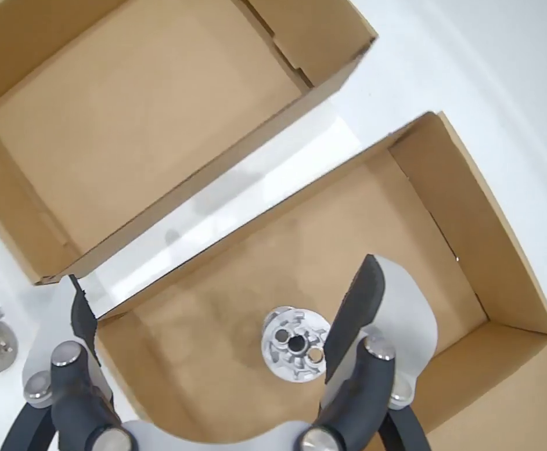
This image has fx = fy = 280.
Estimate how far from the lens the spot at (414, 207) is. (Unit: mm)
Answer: 293
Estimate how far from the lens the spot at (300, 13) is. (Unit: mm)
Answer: 240
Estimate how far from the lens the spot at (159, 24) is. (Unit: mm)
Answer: 271
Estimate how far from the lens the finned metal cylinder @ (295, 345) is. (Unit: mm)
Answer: 231
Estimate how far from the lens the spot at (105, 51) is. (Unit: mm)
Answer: 260
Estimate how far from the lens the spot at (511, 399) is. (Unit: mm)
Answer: 221
